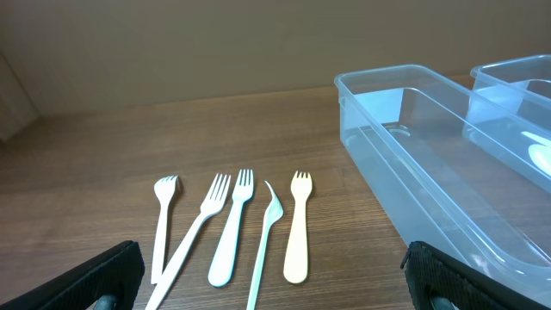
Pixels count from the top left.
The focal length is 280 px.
Relative to the TCP, is the white fork near (220, 271) off to the right? no
As the gripper's camera sees it, which way, up or down, to aim at the white fork near (220, 271)? down
how far do I still have to push forward to be even with the white fork near (220, 271)
Answer in centimeters. Number only. 12.0
